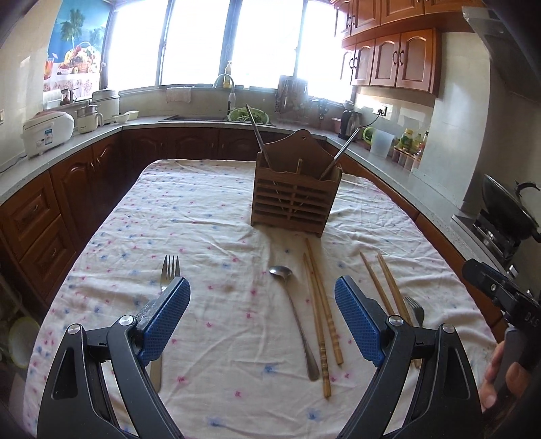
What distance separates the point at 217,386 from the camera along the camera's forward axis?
0.157 meters

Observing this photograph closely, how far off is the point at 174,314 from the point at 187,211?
34.9cm

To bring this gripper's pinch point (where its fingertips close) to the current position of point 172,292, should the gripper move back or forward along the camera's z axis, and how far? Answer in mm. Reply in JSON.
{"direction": "back", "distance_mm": 39}

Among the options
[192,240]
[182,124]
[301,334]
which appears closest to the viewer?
[301,334]

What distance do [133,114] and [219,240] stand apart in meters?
1.635

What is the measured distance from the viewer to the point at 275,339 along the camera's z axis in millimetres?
214

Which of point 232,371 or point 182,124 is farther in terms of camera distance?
point 182,124

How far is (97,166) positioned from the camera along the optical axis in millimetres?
931

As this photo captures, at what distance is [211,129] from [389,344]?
1.375 meters

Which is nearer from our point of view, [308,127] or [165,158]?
[165,158]

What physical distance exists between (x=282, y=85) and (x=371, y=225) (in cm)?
147.2

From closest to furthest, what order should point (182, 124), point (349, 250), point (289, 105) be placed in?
point (349, 250)
point (182, 124)
point (289, 105)

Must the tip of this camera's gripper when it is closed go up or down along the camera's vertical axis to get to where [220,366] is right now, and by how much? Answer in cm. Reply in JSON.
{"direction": "down", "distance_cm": 11.7}

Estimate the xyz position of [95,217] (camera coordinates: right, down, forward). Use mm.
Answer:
(-991, -26, 974)

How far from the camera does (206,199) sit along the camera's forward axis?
1.521 feet

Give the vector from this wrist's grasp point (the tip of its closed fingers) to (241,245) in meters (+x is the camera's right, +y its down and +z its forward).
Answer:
(-0.031, 0.005, 0.217)

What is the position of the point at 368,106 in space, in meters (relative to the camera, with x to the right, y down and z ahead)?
(1.026, -1.088, 1.566)

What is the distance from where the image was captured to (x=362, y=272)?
1.069ft

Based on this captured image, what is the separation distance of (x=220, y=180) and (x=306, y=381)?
1.657 ft

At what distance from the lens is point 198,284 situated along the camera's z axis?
268 millimetres

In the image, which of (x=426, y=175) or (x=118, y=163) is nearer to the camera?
(x=426, y=175)

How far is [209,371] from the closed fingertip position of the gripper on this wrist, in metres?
0.137

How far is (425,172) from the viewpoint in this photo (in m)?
0.791

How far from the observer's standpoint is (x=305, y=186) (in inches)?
13.67

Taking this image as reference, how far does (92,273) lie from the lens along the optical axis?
237 mm

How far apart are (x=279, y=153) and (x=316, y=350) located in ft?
1.091

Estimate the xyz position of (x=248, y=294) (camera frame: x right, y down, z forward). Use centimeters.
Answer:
(-1.5, 9.7, 26.6)
